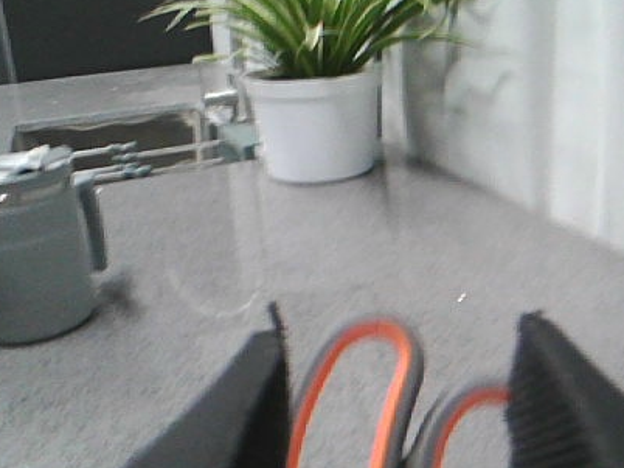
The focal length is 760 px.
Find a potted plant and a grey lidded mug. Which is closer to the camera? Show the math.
Potted plant: pixel (314, 118), depth: about 92.7 cm
Grey lidded mug: pixel (19, 252), depth: about 56.0 cm
Compare the depths: 56.0 < 92.7
Answer: grey lidded mug
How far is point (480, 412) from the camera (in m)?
0.461
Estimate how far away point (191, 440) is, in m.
0.082
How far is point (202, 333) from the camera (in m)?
0.582
